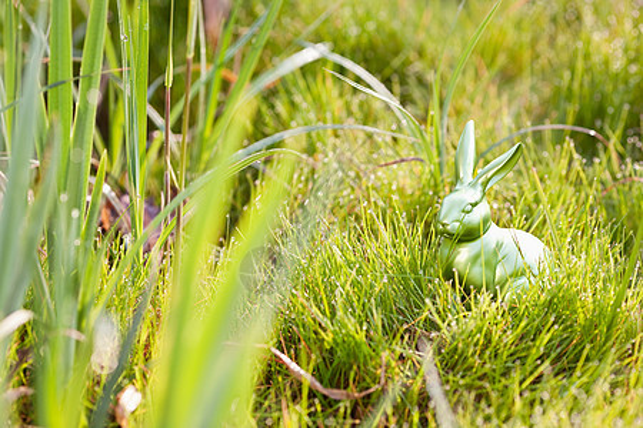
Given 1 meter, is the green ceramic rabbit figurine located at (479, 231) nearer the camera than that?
yes
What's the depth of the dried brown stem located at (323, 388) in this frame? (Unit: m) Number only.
0.556
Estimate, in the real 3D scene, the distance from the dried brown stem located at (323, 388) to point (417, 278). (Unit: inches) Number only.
4.6
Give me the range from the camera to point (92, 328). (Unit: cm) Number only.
54.0
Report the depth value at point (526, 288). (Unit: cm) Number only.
61.3
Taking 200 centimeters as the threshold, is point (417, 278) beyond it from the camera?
no
